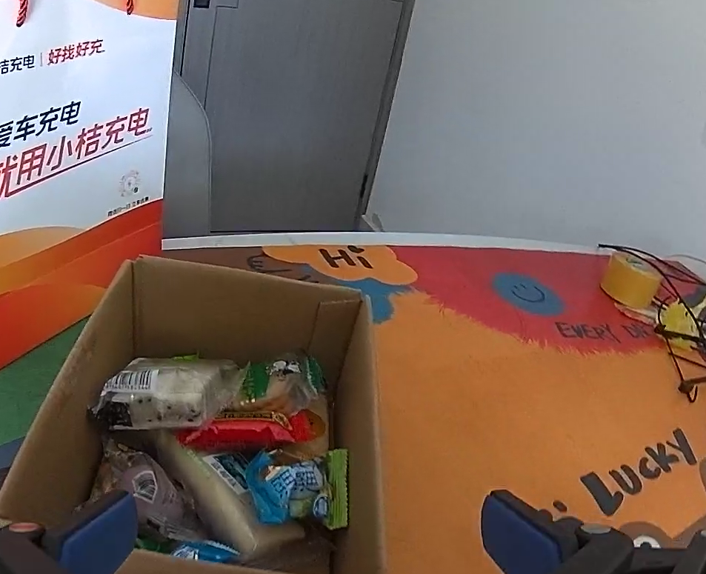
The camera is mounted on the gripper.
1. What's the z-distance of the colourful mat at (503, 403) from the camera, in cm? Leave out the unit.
44.7
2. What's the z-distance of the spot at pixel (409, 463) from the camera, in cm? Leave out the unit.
36.6
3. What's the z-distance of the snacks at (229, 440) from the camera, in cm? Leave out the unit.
28.1
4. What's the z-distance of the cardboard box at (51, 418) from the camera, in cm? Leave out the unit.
21.3
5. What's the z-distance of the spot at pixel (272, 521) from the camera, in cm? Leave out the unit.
24.4
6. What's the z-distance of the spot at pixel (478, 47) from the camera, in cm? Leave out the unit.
157.8
